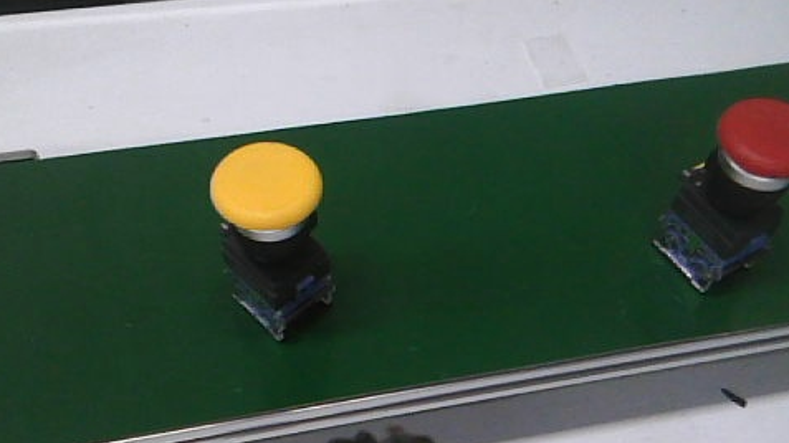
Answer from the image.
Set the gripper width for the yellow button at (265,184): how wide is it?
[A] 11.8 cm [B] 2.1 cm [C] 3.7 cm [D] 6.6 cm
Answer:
C
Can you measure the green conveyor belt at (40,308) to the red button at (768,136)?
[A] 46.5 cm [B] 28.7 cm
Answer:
B
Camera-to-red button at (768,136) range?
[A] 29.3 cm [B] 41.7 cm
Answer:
A
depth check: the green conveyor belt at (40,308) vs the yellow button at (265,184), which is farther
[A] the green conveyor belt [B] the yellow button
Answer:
A
